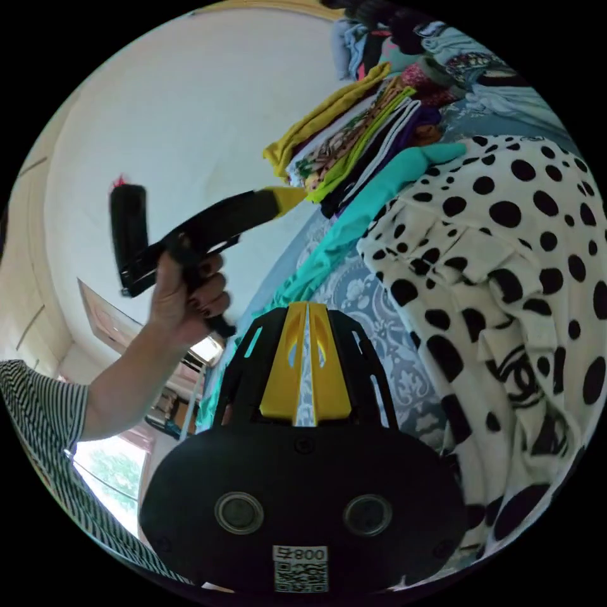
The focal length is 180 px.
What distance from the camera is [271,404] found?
62 mm

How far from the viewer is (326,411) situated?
0.061 m

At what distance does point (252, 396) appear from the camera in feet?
0.208

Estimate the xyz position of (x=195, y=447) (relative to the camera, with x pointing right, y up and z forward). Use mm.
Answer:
(-36, -45, 40)

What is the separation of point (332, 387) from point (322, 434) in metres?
0.023

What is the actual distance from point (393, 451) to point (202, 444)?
0.200 ft

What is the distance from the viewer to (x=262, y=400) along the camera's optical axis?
6.3 centimetres

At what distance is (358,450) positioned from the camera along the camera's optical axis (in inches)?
1.68

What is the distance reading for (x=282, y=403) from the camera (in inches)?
2.48

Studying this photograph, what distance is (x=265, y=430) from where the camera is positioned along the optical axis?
0.048 meters

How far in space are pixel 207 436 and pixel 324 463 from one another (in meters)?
0.038

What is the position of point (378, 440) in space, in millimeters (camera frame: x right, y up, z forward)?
(23, -42, 45)

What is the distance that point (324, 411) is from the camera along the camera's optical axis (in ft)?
0.200

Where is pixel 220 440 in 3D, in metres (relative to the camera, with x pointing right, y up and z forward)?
(-0.027, -0.042, 0.043)

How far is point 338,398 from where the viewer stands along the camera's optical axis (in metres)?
0.066
